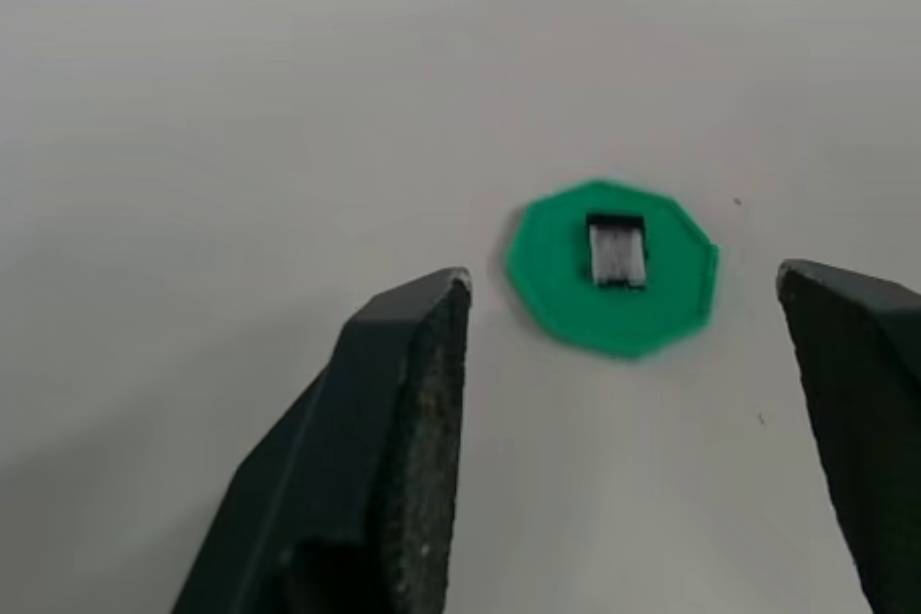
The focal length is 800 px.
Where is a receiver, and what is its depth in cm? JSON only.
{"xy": [612, 249], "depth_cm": 18.8}
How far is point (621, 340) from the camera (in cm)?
17.1
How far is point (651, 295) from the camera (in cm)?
18.1
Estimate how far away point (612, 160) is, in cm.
21.4
